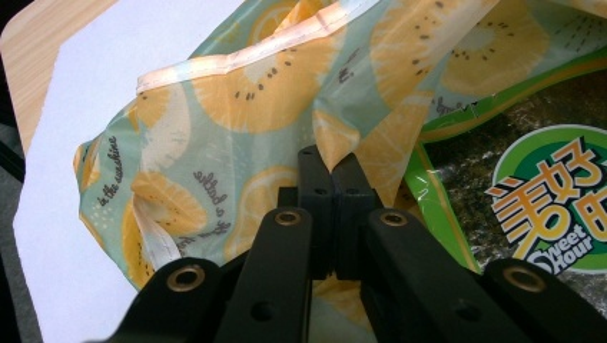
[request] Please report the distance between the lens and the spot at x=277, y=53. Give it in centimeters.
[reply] ~8.9 centimeters
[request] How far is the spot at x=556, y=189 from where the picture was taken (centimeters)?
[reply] ~10.7 centimeters
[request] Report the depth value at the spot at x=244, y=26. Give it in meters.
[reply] ~0.135 meters
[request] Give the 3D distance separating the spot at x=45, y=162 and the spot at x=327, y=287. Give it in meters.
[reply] ~0.211 meters
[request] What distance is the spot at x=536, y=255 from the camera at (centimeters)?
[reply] ~10.3 centimeters
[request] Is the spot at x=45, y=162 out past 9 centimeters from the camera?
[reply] yes
